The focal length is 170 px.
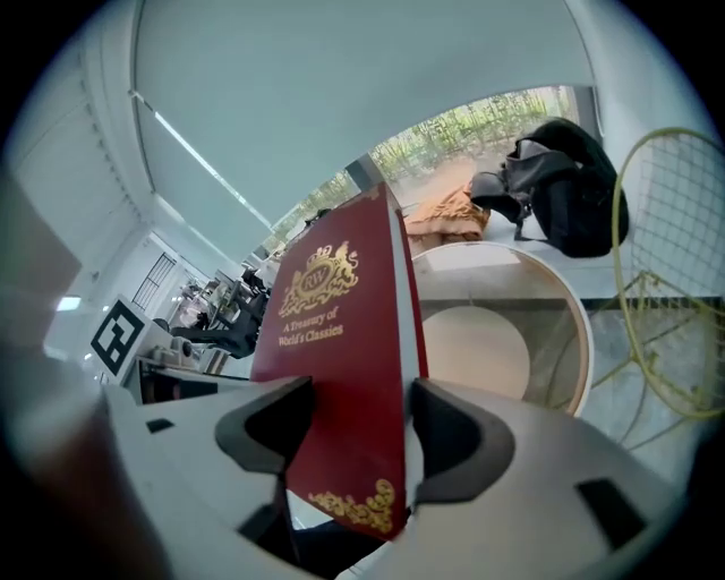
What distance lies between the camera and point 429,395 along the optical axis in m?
0.066

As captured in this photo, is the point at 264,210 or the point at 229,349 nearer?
the point at 264,210

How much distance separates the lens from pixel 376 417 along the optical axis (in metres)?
0.072

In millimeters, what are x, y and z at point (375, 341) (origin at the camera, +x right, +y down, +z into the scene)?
(7, 25, 87)

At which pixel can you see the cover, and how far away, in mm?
(327, 340), 101 mm

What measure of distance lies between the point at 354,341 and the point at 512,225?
66.2 cm

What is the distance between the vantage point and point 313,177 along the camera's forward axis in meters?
0.668

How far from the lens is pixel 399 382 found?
7.3 cm

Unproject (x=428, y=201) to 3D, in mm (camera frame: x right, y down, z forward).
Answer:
(266, -368, 608)

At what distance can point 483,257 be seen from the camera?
1.465ft

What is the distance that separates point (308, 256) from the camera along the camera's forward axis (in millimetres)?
135

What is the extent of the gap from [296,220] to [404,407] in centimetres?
148.2

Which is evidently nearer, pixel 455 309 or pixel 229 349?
pixel 455 309

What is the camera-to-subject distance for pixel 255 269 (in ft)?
5.850

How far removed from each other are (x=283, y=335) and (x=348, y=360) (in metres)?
0.058

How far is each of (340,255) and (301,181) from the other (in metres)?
0.824

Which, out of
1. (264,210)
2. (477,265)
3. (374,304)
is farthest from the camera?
(264,210)

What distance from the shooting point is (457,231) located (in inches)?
18.45
